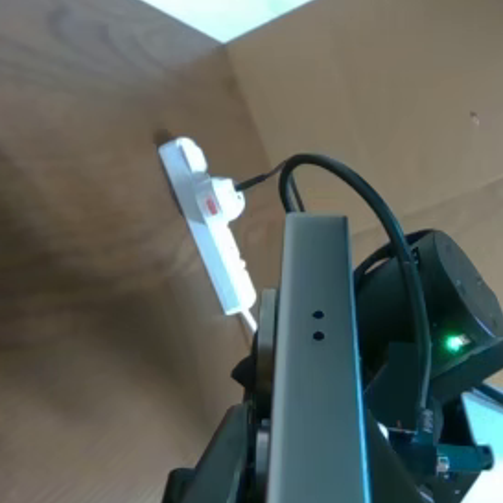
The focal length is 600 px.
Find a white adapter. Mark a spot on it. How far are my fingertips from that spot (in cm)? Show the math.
Where the fingertips would meet: at (313, 437), depth ≈ 9.5 cm
White adapter: at (210, 199), depth ≈ 66.9 cm
Ahead = object depth - fingertip depth = 66.9 - 9.5 = 57.4 cm
Right of the fingertips ≈ -12.0 cm
Down from the fingertips ≈ -6.3 cm
Straight-line distance = √(ahead² + right² + down²) = √(57.4² + (-12.0)² + (-6.3)²) = 59.0 cm
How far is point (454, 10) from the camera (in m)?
1.001
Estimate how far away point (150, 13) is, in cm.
82.2
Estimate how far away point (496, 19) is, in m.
0.987
